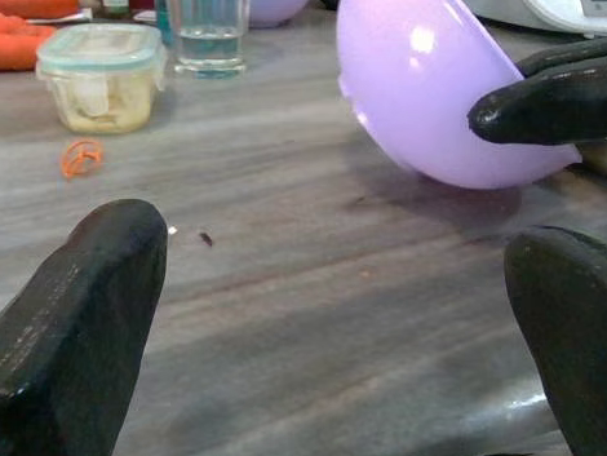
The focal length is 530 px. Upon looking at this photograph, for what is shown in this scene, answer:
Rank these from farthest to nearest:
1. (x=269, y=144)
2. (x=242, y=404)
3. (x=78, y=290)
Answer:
(x=269, y=144)
(x=242, y=404)
(x=78, y=290)

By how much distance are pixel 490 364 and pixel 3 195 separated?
20.8cm

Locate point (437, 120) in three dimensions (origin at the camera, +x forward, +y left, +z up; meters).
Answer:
(0.190, -0.049, 0.039)

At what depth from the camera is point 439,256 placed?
0.656 ft

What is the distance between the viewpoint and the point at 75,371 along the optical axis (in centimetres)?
6.4

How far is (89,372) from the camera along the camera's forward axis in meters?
0.07

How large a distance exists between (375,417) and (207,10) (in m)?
0.34

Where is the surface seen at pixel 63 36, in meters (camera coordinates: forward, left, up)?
(0.305, 0.143, 0.114)

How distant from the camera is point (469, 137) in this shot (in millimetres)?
190

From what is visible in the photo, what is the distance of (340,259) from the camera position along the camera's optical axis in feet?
0.65

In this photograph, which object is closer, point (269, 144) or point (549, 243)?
point (549, 243)

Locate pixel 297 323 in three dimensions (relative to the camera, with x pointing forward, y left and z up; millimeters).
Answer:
(166, 2, -30)

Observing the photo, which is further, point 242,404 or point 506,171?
point 506,171

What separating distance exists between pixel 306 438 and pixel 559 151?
0.14m

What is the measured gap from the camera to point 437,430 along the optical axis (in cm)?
13.7

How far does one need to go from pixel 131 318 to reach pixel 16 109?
296 millimetres

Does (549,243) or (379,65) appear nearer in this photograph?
(549,243)

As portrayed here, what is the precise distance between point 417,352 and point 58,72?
231 mm

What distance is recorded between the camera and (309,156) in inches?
10.81

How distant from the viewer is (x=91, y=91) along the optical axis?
27.6 centimetres

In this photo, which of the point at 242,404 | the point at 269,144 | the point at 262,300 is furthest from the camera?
the point at 269,144

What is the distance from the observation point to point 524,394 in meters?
0.15

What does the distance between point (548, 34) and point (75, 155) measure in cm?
54.7
